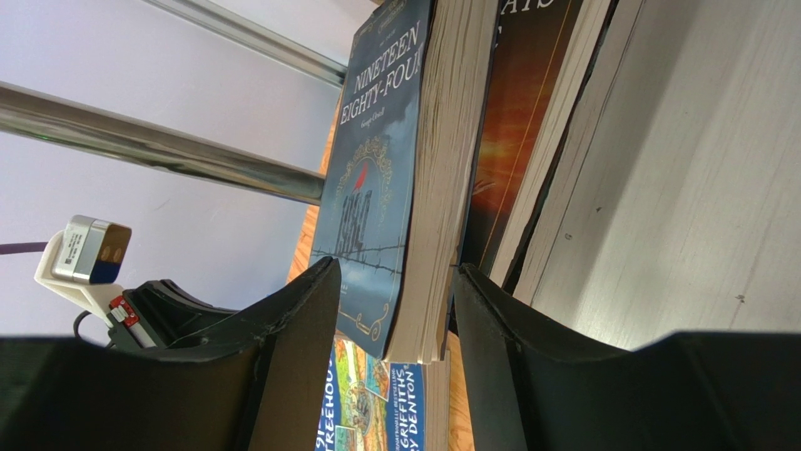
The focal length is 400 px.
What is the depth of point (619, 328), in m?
0.18
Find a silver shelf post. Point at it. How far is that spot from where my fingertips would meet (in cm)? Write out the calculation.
Where the fingertips would meet: at (393, 270), depth ≈ 14.9 cm
Silver shelf post: at (62, 123), depth ≈ 21.3 cm
Forward = object depth − fingertip depth = 21.3 − 14.9 = 6.4 cm
Right of the fingertips ≈ -17.7 cm
Down from the fingertips ≈ -7.1 cm
Total distance = √(forward² + right² + down²) = √(6.4² + (-17.7)² + (-7.1)²) = 20.1 cm
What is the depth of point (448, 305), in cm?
17.5
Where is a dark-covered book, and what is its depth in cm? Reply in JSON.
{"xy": [365, 202], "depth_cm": 22.0}
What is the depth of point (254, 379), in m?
0.07
